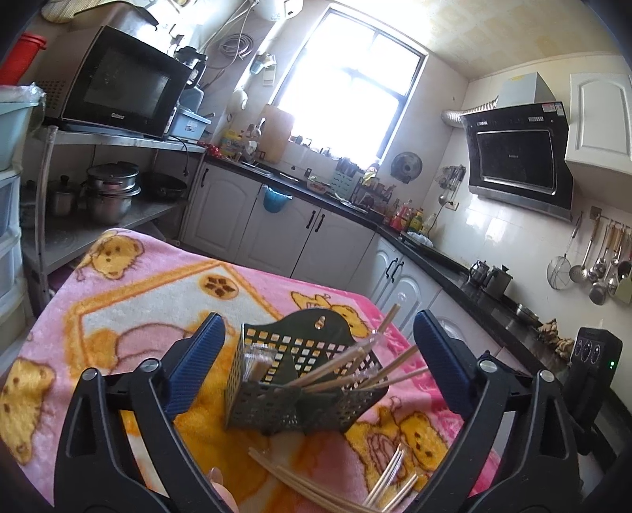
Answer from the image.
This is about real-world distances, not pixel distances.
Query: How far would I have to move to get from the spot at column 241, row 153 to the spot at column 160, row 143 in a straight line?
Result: about 2.9 feet
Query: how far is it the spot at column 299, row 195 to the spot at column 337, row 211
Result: about 0.9 feet
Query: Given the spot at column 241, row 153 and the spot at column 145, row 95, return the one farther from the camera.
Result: the spot at column 241, row 153
